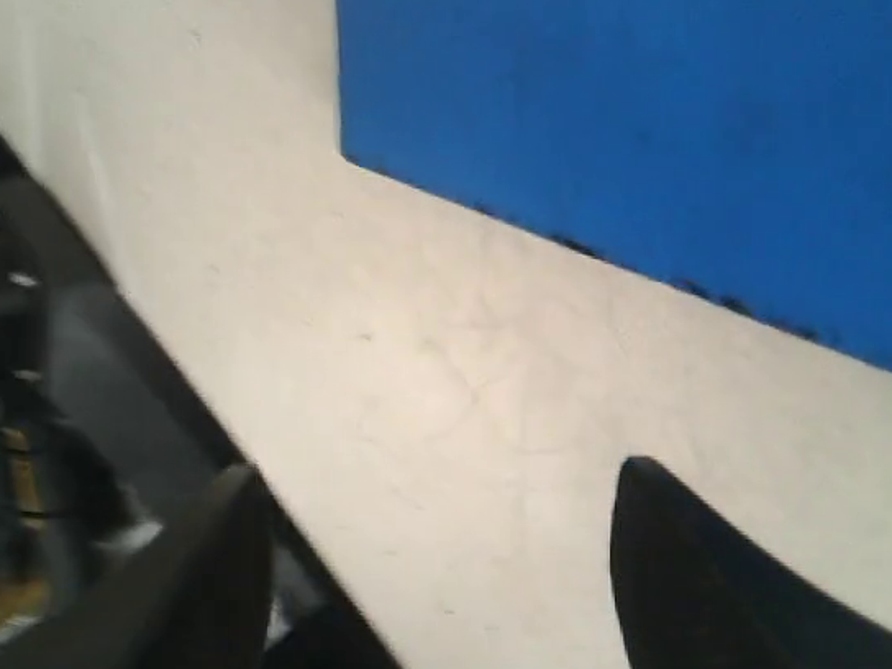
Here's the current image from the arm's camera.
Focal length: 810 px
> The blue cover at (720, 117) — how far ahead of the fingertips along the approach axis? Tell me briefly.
Still 2.1 inches.
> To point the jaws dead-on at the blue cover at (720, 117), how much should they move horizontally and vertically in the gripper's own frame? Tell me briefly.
It's 2.1 inches right and 2.1 inches up.
